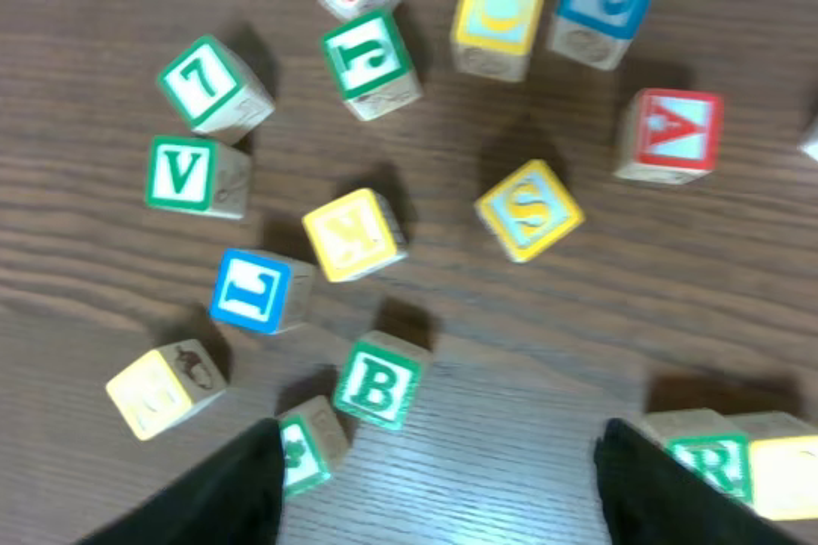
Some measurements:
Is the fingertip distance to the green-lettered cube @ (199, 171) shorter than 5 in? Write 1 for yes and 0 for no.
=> 0
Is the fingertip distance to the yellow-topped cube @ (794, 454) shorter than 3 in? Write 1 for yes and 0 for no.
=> 0
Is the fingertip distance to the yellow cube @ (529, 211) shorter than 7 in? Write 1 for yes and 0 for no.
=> 1
